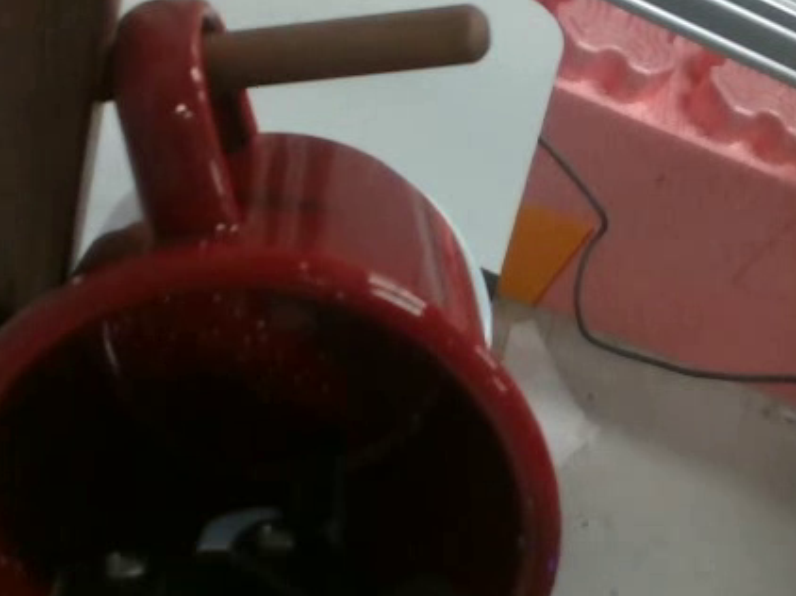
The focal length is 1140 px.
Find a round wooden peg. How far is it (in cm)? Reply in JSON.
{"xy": [351, 48], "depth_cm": 18.0}
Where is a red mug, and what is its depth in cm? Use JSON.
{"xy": [238, 427], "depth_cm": 26.3}
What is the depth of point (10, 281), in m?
0.218
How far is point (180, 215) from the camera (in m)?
0.176
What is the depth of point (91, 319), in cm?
16.8
